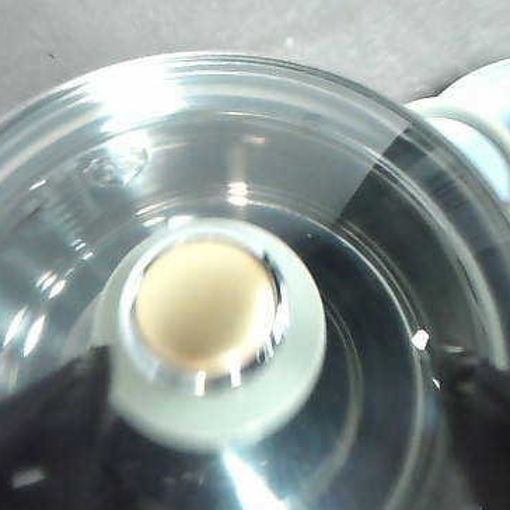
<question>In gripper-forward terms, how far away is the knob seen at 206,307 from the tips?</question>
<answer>4.5 cm</answer>
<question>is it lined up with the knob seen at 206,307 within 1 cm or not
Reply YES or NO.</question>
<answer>NO</answer>
